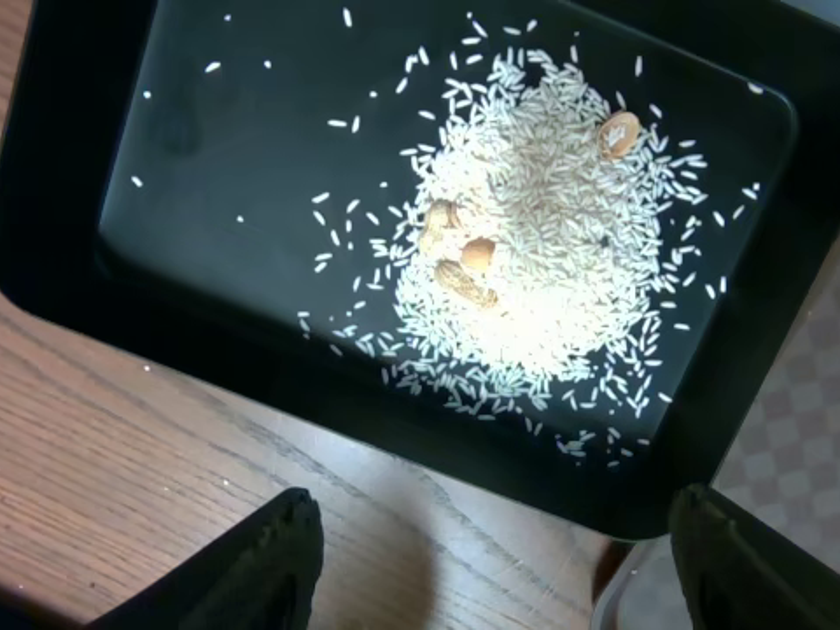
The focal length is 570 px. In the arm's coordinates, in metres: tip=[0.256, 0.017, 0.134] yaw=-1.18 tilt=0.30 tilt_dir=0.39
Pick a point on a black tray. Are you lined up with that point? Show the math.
Black tray: at (133, 263)
Spot straight below the gripper: (488, 346)
Offset right in the picture ≈ -0.146 m
Offset up in the picture ≈ 0.032 m
Picture right, in the arm's axes = (cos(yaw), sin(yaw)) = (cos(-1.18), sin(-1.18)) = (0.381, -0.925)
Picture up, in the arm's axes = (-sin(yaw), cos(yaw)) = (0.925, 0.381)
Move = offset right * picture right + offset up * picture up = -0.146 * (0.381, -0.925) + 0.032 * (0.925, 0.381) = (-0.026, 0.147) m
Target = tip + move = (0.256, 0.017) + (-0.026, 0.147) = (0.230, 0.164) m
Length of the move = sqrt((-0.026)^2 + 0.147^2) = 0.149 m
Lined up (within 0.02 m)? 0.149 >= 0.02, so no
